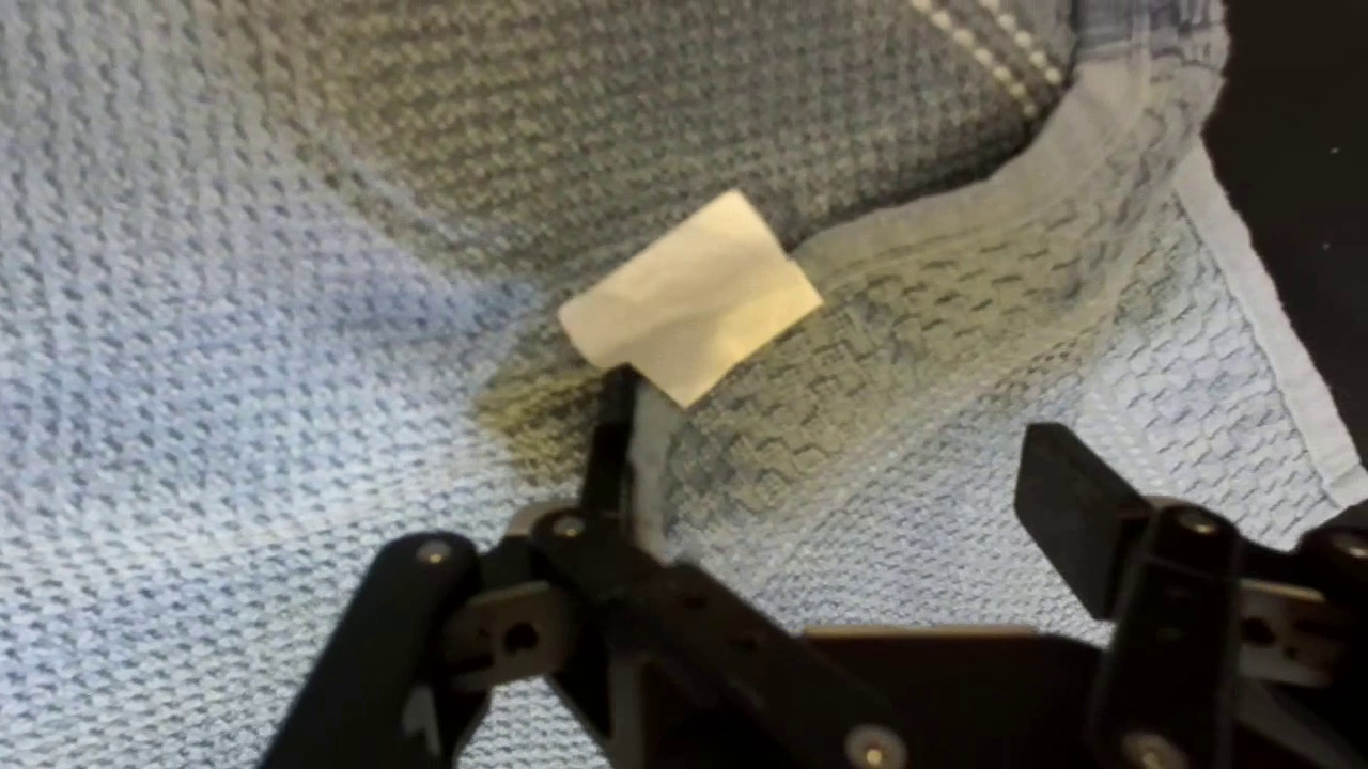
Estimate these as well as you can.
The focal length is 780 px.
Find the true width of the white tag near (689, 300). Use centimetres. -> About 4.0 centimetres.
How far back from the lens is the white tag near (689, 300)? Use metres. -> About 0.145 metres.
